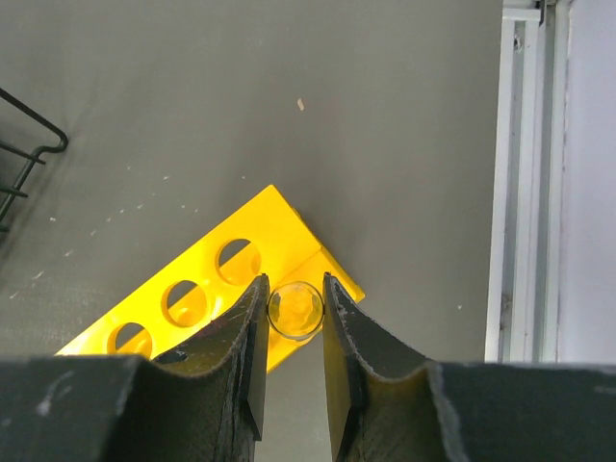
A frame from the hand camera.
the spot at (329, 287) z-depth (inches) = 5
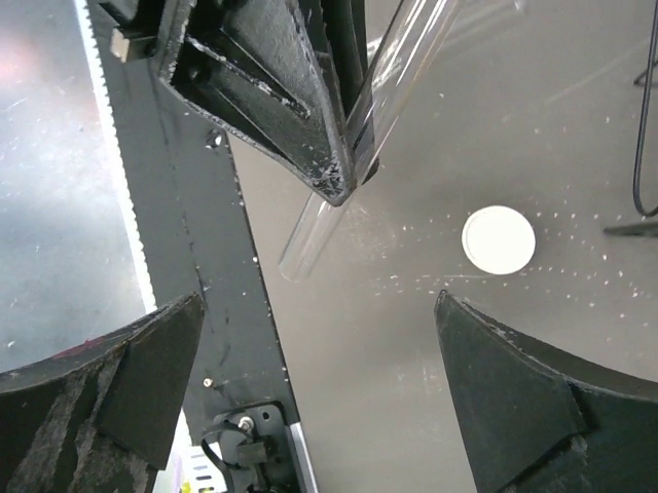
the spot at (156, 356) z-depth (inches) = 4
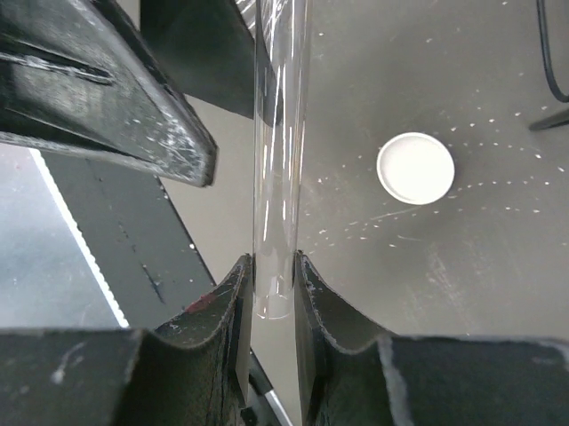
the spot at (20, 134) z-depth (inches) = 4
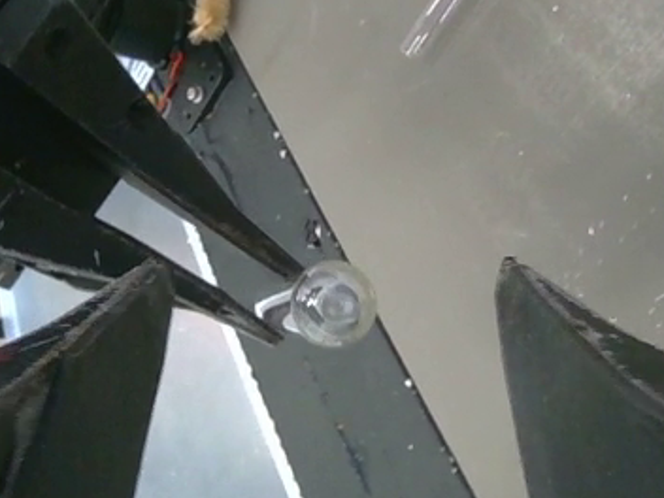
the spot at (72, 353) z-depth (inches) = 4
